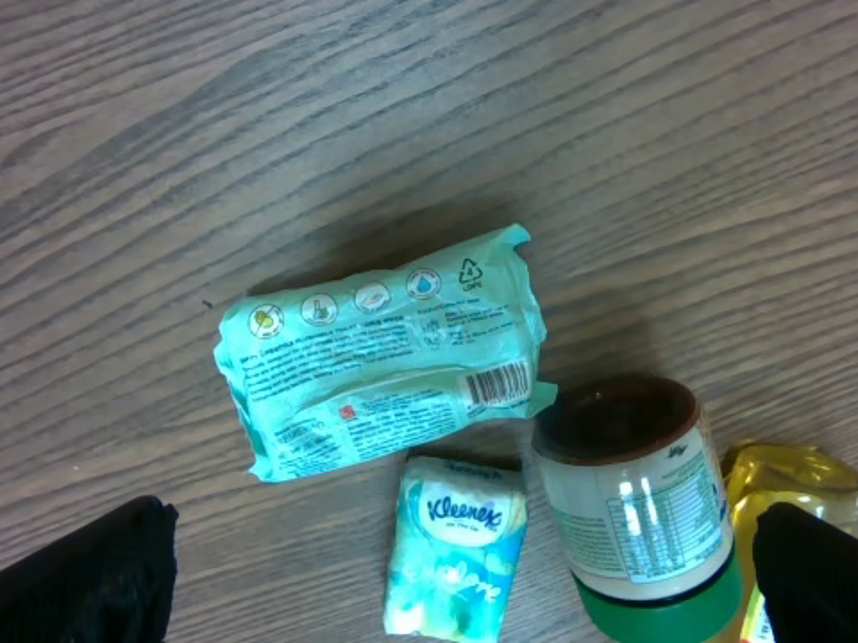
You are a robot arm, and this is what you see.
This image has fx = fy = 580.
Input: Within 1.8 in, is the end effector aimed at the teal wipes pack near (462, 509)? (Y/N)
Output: N
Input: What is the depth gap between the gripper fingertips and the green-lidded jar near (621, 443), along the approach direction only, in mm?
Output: The green-lidded jar near (621, 443) is 94 mm ahead.
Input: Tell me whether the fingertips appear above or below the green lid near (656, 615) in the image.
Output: In the image, the fingertips are above the green lid near (656, 615).
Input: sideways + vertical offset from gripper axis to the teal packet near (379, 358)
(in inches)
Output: Aligning the claw with the teal packet near (379, 358) in the tool frame takes 1.5 in left and 1.3 in down.
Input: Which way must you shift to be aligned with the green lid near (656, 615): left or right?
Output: Going by the photo, right.
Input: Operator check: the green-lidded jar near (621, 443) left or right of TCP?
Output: Hmm, right.
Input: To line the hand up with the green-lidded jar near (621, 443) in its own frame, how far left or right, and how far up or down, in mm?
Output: Move the gripper 49 mm right and 52 mm down.
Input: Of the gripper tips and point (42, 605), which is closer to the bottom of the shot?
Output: Point (42, 605) is closer to the bottom edge than the gripper tips.
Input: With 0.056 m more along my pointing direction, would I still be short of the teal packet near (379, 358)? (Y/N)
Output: Y
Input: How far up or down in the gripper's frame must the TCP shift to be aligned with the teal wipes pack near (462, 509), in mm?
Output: The gripper's vertical error to the teal wipes pack near (462, 509), expressed in its own frame, is 94 mm down.
